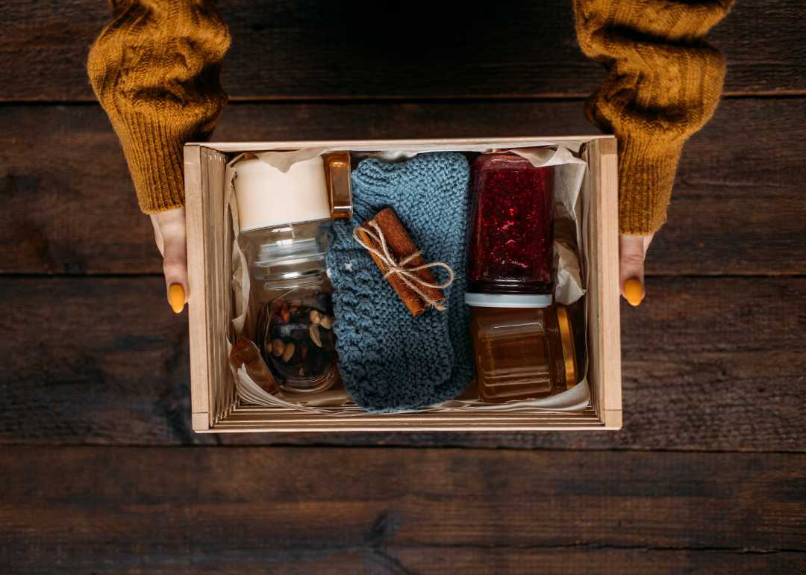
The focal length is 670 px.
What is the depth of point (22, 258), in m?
0.67
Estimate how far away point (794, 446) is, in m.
0.66
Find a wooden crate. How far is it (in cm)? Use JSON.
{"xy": [278, 420], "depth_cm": 49.9}
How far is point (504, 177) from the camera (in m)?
0.52
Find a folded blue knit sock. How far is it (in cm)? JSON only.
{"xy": [373, 304], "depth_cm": 52.9}
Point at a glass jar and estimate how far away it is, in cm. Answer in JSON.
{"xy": [293, 304], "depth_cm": 53.6}
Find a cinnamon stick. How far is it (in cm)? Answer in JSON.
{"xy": [401, 254], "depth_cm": 52.8}
